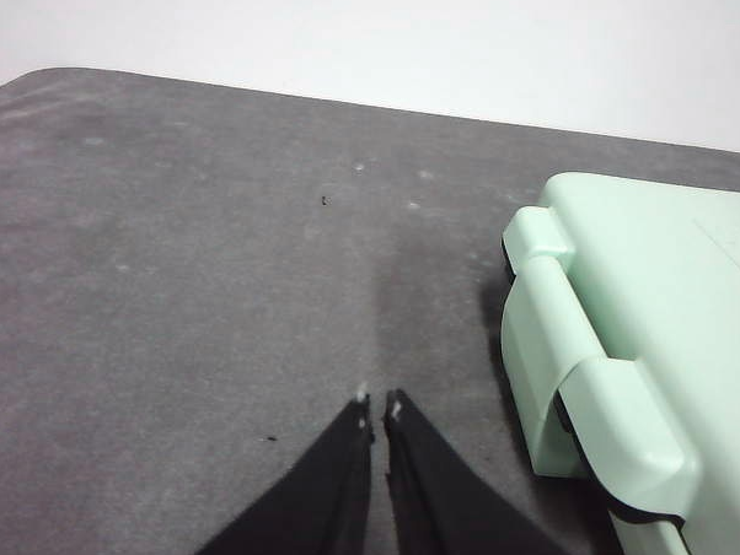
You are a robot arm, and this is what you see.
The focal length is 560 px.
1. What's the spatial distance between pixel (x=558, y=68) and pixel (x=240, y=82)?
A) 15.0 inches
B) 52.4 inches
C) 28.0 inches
A)
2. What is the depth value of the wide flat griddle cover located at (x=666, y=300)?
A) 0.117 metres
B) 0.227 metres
B)
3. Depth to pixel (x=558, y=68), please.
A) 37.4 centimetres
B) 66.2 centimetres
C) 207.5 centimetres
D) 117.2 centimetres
B)
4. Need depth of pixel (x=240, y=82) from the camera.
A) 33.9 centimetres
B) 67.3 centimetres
B)
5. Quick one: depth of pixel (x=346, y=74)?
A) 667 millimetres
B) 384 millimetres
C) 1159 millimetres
A)
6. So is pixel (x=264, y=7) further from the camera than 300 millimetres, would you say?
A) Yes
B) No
A)
